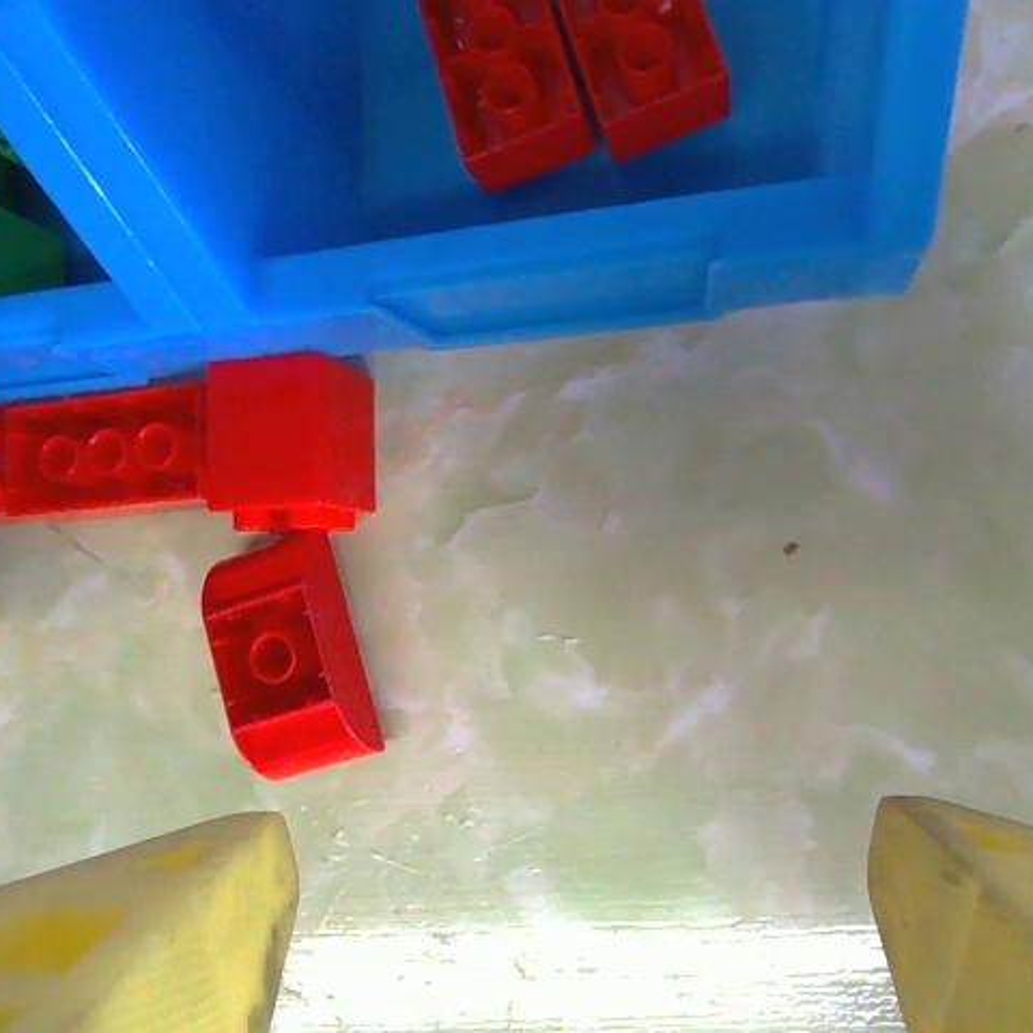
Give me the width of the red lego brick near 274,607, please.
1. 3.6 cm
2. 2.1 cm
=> 1
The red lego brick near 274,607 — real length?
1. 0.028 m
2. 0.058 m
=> 2
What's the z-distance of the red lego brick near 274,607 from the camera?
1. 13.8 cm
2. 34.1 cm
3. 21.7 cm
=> 3
